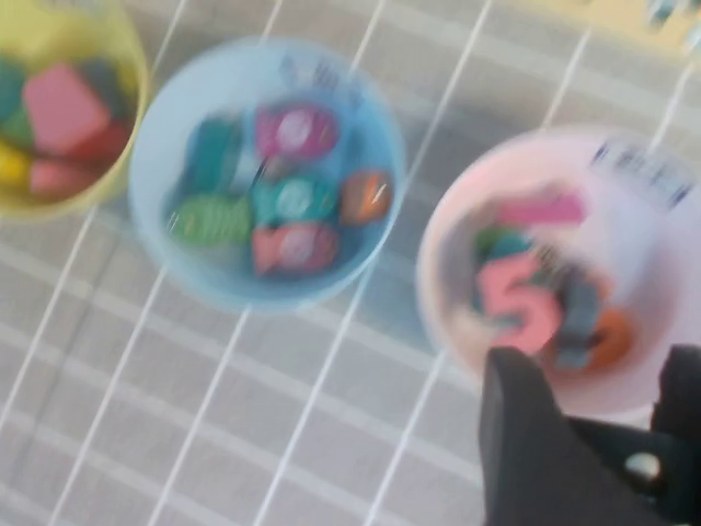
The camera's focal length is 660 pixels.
Estimate the distance from the camera to the spot at (124, 168). A rough figure will do. about 297 mm
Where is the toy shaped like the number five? In the pink bowl
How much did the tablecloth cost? Can't tell from the photo
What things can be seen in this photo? Bowls, small colourful toys, a checked cloth and black gripper fingers
